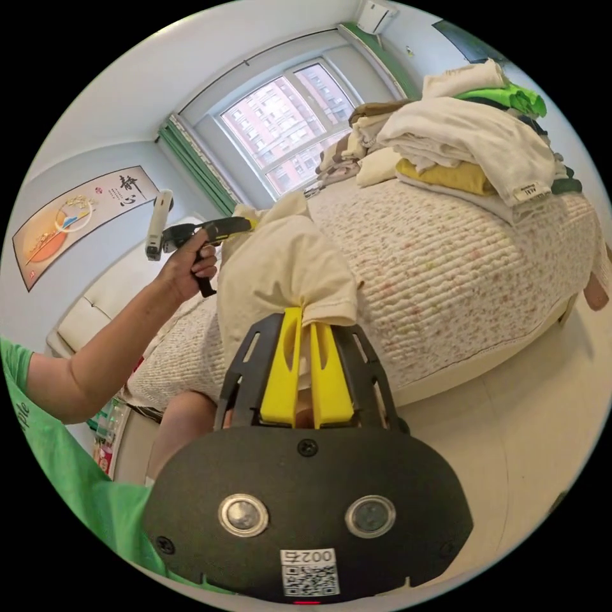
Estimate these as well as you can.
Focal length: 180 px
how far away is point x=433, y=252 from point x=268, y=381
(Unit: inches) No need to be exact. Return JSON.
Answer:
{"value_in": 8}
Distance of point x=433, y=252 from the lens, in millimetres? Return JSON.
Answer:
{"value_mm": 164}
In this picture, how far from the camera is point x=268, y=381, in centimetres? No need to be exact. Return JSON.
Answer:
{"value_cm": 7}
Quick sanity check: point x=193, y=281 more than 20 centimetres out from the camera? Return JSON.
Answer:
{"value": true}
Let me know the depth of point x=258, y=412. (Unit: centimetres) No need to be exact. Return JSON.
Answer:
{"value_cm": 6}
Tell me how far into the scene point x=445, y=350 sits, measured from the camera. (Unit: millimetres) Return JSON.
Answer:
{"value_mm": 192}
